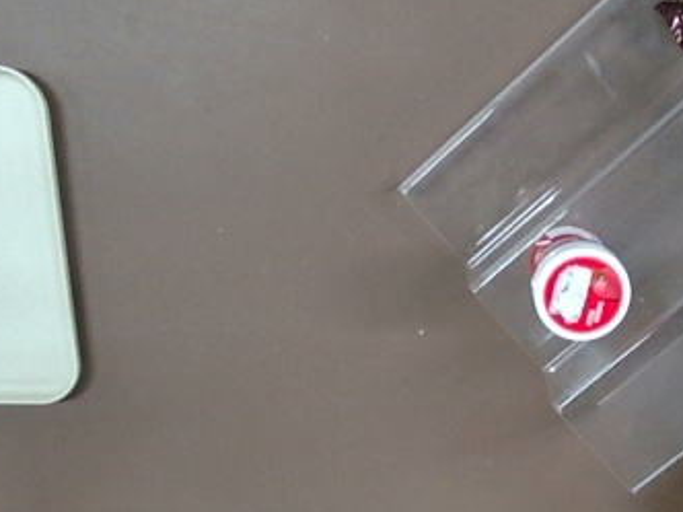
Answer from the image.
(1) hey which is further back, the spot at pixel x=607, y=17 or the spot at pixel x=303, y=307
Use a full sentence.
Solution: Of the two, the spot at pixel x=607, y=17 and the spot at pixel x=303, y=307, the farther is the spot at pixel x=303, y=307.
(2) hey which is further back, the spot at pixel x=646, y=371 or the spot at pixel x=161, y=432
Use a full sentence.
Solution: Of the two, the spot at pixel x=646, y=371 and the spot at pixel x=161, y=432, the farther is the spot at pixel x=161, y=432.
(3) Distance of the spot at pixel x=147, y=120 from the lens (cm)? Use a full sentence.
Solution: Relative to the camera, the spot at pixel x=147, y=120 sits at a depth of 61.7 cm.
(4) Quick sanity check: the spot at pixel x=177, y=188 more than 130 cm out from the camera? Answer yes or no.
Solution: No.
(5) Depth to the spot at pixel x=614, y=480, please. Answer in cm. Use a full sentence.
Solution: From where the picture was taken, the spot at pixel x=614, y=480 is about 60.8 cm away.
